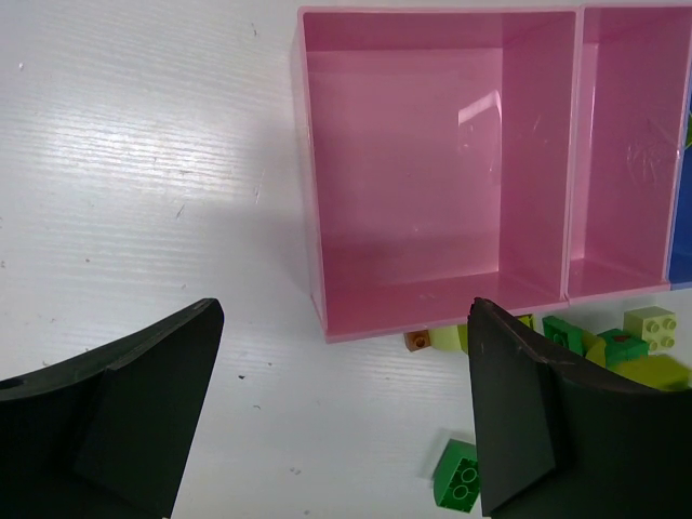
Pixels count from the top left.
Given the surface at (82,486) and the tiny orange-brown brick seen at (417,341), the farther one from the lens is the tiny orange-brown brick seen at (417,341).
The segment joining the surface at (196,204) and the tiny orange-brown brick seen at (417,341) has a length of 0.18 m.
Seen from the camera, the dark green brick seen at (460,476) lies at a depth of 0.33 m.
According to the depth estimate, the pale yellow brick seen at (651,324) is 0.34 m from the camera.
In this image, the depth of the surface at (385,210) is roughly 0.29 m.
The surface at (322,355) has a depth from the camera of 0.31 m.
